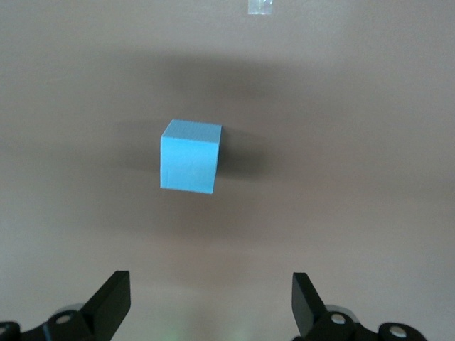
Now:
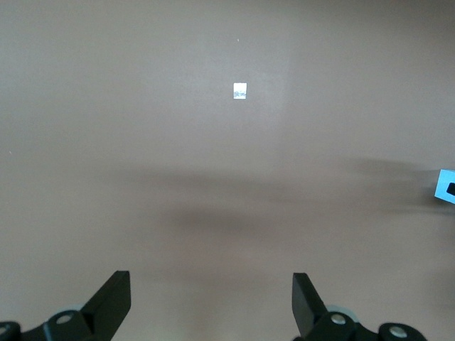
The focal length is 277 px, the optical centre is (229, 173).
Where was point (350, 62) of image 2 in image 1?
out of view
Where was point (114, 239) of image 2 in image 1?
[75, 245]
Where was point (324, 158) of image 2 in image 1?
[402, 136]
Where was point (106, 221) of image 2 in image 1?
[59, 223]
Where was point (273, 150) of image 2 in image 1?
[315, 123]
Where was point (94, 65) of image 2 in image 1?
out of view
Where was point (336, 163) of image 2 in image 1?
[421, 145]
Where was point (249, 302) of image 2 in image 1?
[263, 312]
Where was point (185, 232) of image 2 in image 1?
[173, 238]
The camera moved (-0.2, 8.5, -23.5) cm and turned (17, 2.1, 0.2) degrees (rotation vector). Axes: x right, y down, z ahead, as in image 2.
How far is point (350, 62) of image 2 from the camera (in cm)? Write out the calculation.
Same point in image 1: out of view, so can't triangulate
Depth by eye: about 52.7 cm
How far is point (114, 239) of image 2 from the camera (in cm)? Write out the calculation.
Same point in image 1: (75, 245)
Lens distortion: small
Without the rotation = (75, 245) rotated by (-17, -2.1, -0.2) degrees = (39, 347)
Shift in y = 347 - 239 = 108 px
Pixels from centre = 347 - 173 = 174 px
Depth = (focal length * move down - pixels from centre * move ahead) / shift = (277 * 8.5 - 174 * (-23.5)) / 108 = (2354.5 - (-4089)) / 108 = 6443.5 / 108 = 59.7 cm
